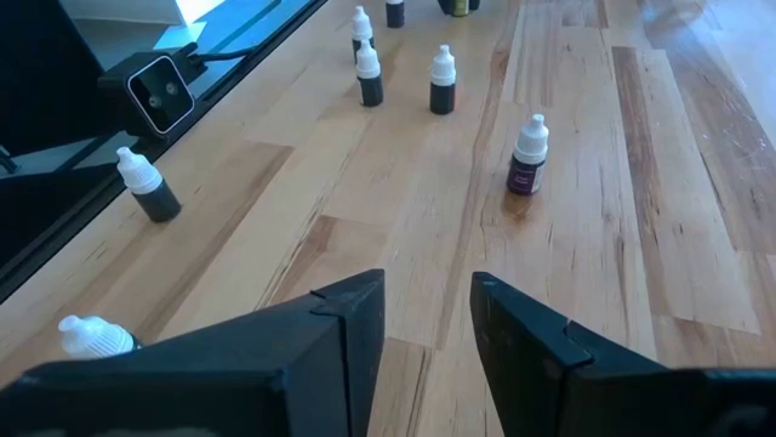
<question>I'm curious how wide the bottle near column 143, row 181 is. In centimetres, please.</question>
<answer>1.8 cm</answer>
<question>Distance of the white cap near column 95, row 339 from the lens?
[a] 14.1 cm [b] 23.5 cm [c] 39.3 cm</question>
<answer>[a] 14.1 cm</answer>
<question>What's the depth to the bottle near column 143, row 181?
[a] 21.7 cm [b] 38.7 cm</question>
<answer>[a] 21.7 cm</answer>
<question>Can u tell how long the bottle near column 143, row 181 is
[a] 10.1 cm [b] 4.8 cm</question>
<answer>[b] 4.8 cm</answer>
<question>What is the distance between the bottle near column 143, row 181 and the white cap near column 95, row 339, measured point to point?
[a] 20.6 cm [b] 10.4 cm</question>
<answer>[b] 10.4 cm</answer>
